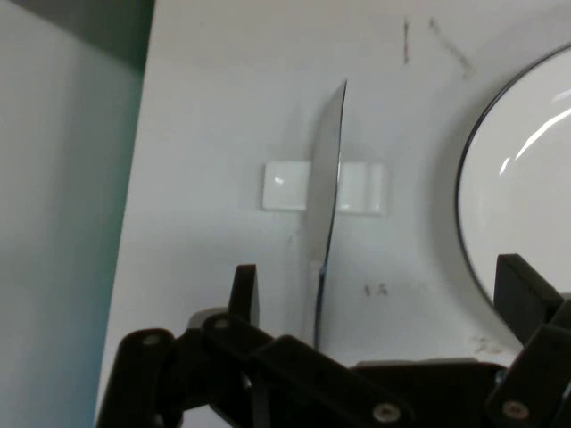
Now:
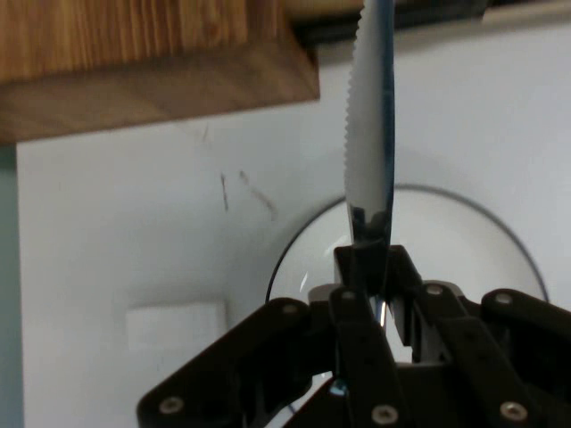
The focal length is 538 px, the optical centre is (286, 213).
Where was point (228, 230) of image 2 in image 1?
[405, 86]
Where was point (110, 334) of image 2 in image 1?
[238, 195]
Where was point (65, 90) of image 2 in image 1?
out of view
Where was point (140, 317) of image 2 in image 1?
[284, 172]
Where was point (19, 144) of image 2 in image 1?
out of view
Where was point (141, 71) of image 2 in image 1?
out of view
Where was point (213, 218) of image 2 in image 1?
[388, 71]
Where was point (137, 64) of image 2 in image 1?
out of view
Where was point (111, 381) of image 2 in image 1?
[231, 248]
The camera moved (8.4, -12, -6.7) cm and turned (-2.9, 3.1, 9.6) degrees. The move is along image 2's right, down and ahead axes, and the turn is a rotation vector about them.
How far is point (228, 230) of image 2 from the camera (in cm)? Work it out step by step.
Same point in image 1: (405, 86)
Lens distortion: small
Corrected for the turn = (405, 86) rotated by (2.9, -3.1, -9.6) degrees = (351, 42)
Parallax in y = 42 - 230 = -188 px
Pixels from centre = 42 - 213 = -171 px
Depth = (focal length * move down - pixels from centre * move ahead) / parallax = (538 * (-12) - (-171) * (-6.7)) / (-188) = (-6456 - 1145.7) / (-188) = -7601.7 / (-188) = 40.4 cm
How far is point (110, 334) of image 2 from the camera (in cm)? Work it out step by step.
Same point in image 1: (238, 195)
Lens distortion: small
Corrected for the turn = (238, 195) rotated by (2.9, -3.1, -9.6) degrees = (204, 178)
Parallax in y = 178 - 334 = -156 px
Pixels from centre = 178 - 213 = -35 px
Depth = (focal length * move down - pixels from centre * move ahead) / parallax = (538 * (-12) - (-35) * (-6.7)) / (-156) = (-6456 - 234.5) / (-156) = -6690.5 / (-156) = 42.9 cm
